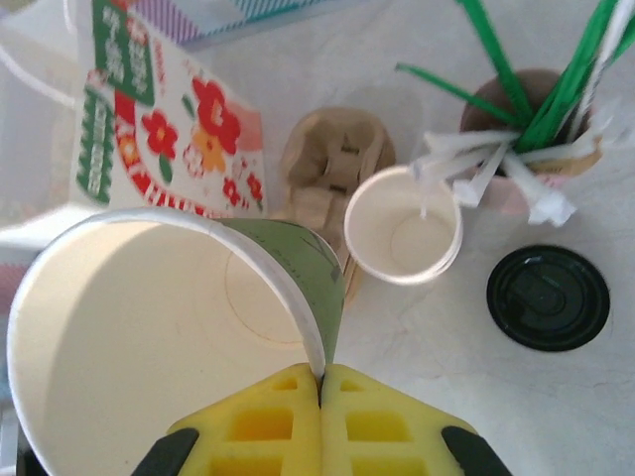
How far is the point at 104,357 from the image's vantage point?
0.125 meters

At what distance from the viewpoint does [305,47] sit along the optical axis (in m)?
0.541

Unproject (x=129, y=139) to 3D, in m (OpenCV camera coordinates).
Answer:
(-0.151, -0.082, 0.319)

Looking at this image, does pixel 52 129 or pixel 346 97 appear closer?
pixel 52 129

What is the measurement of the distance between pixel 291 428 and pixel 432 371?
14.71 inches

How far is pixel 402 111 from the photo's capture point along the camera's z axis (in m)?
0.465

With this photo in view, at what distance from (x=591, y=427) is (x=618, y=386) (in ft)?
0.143

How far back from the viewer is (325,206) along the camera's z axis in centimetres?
39.1

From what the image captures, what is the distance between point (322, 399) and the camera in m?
0.072

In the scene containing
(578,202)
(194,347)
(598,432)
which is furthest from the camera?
(578,202)

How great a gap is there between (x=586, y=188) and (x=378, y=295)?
231 mm

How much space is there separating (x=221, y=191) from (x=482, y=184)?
271mm

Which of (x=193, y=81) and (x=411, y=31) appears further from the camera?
(x=411, y=31)

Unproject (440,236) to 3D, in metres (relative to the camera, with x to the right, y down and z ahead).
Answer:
(0.125, -0.003, 0.384)

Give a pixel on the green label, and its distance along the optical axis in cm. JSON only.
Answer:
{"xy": [121, 55], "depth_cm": 32.9}

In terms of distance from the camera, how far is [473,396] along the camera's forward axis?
38.3cm

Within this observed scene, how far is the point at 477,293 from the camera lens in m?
0.397

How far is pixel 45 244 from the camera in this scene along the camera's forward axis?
0.340 metres
